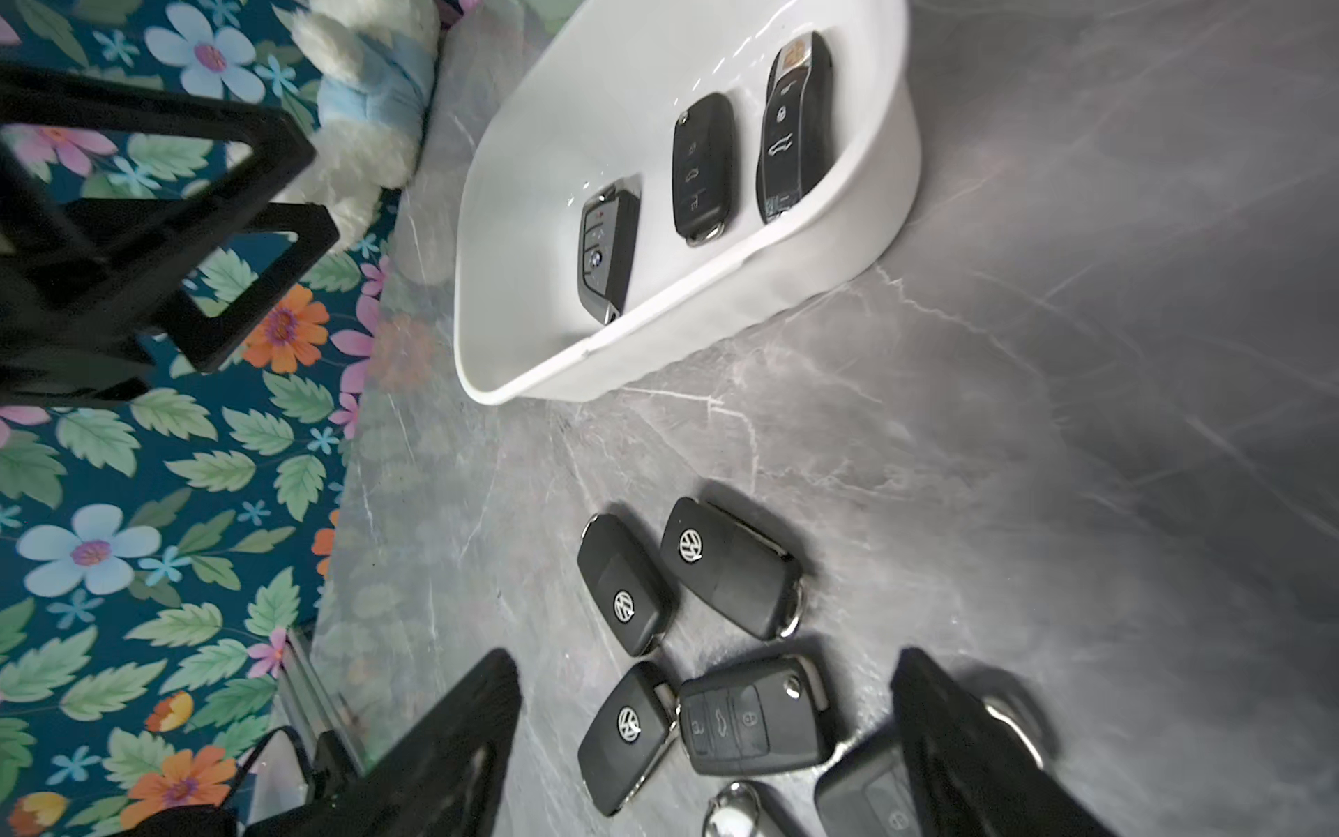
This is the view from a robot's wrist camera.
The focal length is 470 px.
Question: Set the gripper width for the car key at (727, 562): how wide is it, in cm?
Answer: 3.5 cm

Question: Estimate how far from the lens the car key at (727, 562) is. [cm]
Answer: 18.7 cm

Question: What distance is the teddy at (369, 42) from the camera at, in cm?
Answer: 49.8 cm

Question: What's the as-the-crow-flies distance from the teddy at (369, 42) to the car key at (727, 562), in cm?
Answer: 63.2 cm

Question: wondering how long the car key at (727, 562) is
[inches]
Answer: 2.6 in

